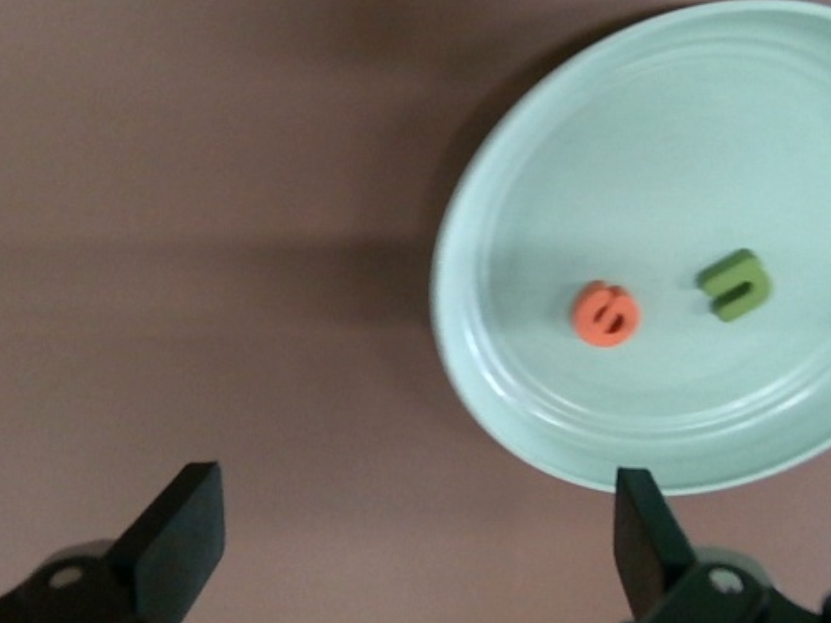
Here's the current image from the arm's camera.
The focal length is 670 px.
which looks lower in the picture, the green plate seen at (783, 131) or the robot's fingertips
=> The robot's fingertips.
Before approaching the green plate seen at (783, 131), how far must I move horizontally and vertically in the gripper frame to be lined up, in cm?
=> Right 12.5 cm, up 8.9 cm.
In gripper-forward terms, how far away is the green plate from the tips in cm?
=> Roughly 8.4 cm.
